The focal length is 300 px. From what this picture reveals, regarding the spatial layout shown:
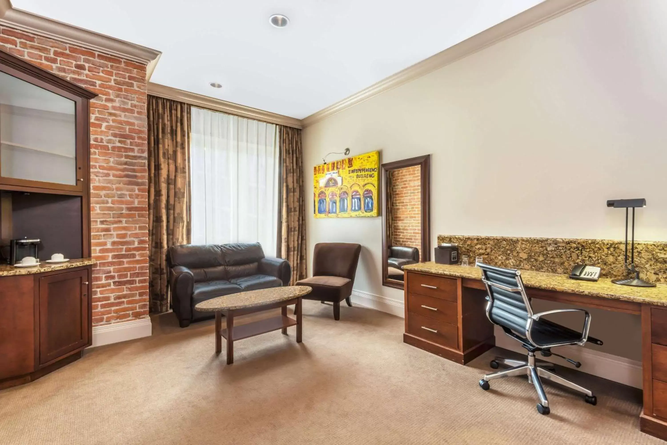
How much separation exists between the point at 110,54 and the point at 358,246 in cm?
354

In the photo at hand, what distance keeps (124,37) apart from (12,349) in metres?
2.90

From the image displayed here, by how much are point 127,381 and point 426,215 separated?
10.6ft

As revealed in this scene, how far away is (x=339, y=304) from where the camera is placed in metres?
4.08

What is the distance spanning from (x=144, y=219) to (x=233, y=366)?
1895 millimetres

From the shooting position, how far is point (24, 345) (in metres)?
2.26

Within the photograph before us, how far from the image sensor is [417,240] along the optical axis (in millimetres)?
3635

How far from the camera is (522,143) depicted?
2742 mm

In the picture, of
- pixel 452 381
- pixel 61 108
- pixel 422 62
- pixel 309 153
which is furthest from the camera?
pixel 309 153

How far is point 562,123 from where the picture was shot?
8.23 ft

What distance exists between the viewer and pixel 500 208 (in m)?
2.90

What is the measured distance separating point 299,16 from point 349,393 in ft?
10.3

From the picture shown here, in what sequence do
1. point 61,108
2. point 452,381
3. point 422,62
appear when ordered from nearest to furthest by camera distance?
point 452,381, point 61,108, point 422,62

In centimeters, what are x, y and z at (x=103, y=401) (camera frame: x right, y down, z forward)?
(-158, 123, 206)

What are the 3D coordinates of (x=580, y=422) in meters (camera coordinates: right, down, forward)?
(1.50, 1.21, 1.82)

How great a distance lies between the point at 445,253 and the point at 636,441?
1.78 m

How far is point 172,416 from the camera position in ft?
6.25

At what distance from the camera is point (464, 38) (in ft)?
9.80

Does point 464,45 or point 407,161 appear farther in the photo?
point 407,161

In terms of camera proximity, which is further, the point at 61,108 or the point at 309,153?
the point at 309,153

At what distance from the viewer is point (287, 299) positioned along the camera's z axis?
9.41 feet

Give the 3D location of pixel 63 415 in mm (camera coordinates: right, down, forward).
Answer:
(-1724, 1230, 1909)

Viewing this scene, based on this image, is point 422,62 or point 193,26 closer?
point 193,26
